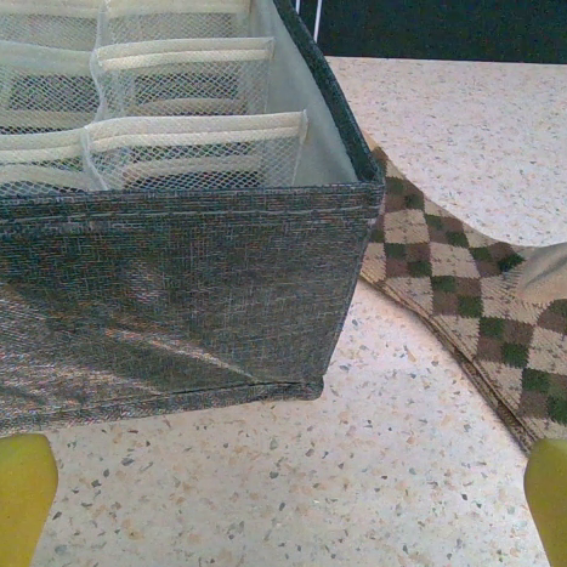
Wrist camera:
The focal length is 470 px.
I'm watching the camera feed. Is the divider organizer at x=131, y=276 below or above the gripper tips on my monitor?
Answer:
Above
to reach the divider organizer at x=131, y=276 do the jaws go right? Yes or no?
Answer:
No
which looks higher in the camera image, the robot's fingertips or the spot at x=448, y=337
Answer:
The spot at x=448, y=337
